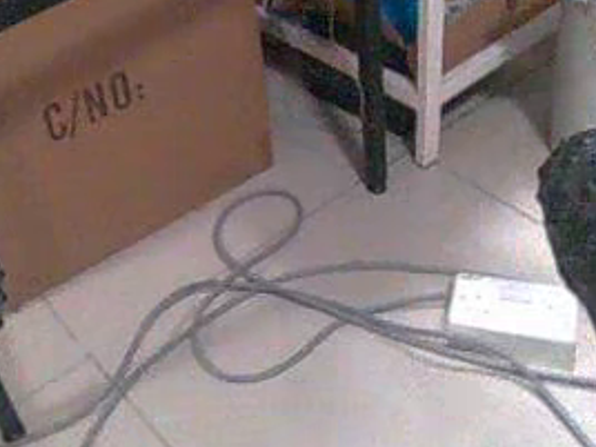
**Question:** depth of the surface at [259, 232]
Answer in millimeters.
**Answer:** Somewhere near 1193 millimeters.

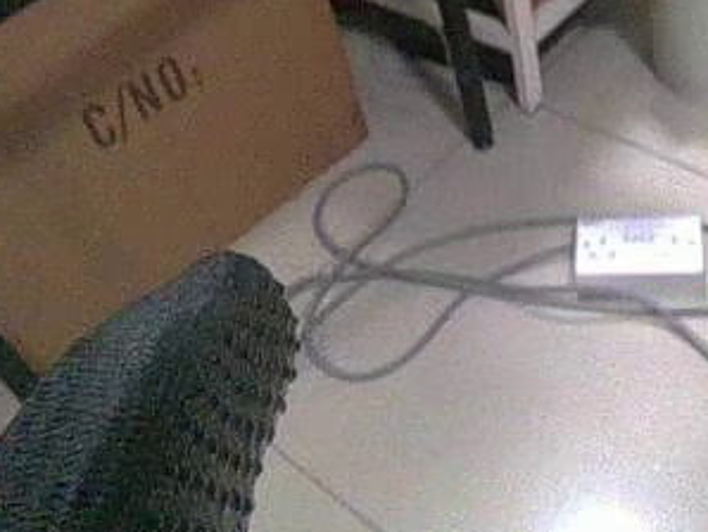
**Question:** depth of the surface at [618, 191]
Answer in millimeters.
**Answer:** Somewhere near 1077 millimeters.

